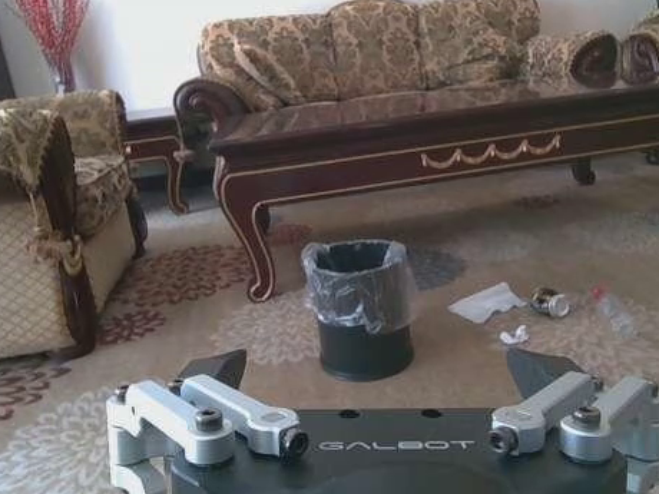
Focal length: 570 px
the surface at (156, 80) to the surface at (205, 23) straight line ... 1.5 ft
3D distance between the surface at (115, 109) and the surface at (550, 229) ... 5.6 ft
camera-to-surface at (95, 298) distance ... 5.6 ft
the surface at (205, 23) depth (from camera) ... 11.3 ft
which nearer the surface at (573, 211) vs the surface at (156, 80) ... The surface at (573, 211)
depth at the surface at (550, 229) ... 6.8 ft
